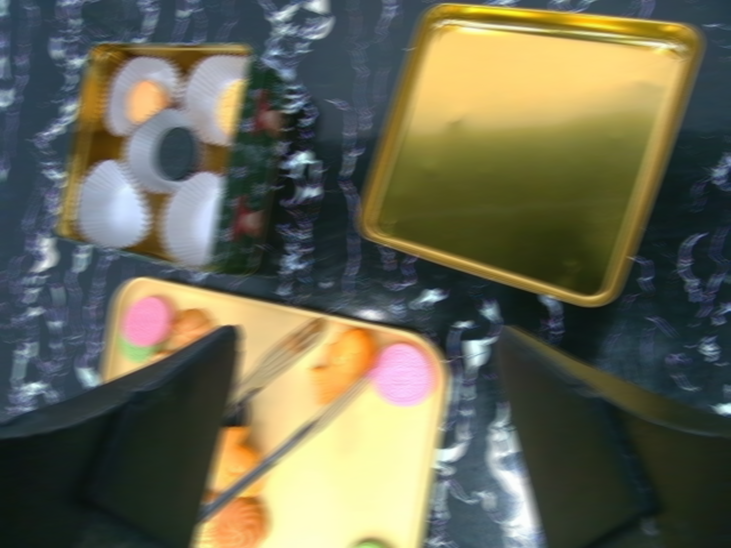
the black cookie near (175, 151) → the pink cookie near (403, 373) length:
10.5 inches.
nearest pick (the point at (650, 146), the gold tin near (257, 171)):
The point at (650, 146).
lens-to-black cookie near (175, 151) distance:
14.9 inches.
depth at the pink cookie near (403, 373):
12.2 inches.
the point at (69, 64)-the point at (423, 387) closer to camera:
The point at (423, 387).
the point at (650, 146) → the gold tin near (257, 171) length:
10.6 inches.
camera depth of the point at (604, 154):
11.0 inches.
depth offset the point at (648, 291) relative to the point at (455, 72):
-1.9 inches.
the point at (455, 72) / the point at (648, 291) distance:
7.7 inches.
